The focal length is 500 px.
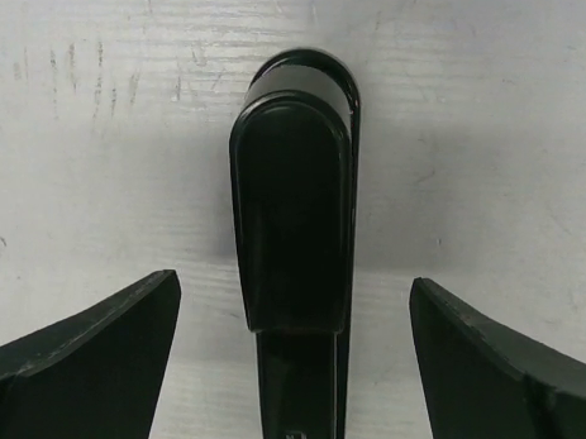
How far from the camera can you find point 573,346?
0.597 ft

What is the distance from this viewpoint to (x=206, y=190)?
17.5 centimetres

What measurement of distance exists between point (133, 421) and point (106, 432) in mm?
16

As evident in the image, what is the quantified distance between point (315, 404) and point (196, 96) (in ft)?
0.343

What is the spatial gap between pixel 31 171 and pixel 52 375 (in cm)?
12.0

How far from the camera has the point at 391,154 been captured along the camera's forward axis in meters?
0.166

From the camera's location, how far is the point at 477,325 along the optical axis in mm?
99

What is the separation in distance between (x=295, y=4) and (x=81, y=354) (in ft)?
0.387

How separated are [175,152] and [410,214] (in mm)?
84

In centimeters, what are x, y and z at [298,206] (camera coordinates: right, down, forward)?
(0.1, -0.3, 11.3)

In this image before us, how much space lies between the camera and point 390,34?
15.5 cm

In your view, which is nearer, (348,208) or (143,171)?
(348,208)

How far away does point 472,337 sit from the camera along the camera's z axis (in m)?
0.093

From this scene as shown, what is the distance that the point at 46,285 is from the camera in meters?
0.192

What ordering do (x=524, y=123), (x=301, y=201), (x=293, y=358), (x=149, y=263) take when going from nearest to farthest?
(x=301, y=201), (x=293, y=358), (x=524, y=123), (x=149, y=263)

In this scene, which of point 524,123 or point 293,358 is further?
point 524,123

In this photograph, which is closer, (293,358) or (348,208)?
(348,208)

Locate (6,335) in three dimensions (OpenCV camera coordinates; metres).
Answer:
(-0.115, 0.047, 0.201)

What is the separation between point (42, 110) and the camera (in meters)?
0.171

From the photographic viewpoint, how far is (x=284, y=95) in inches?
4.17

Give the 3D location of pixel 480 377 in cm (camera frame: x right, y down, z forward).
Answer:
(3.3, 2.8, 8.5)

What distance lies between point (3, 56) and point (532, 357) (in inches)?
7.01

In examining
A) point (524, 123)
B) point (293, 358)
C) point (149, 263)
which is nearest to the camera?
point (293, 358)
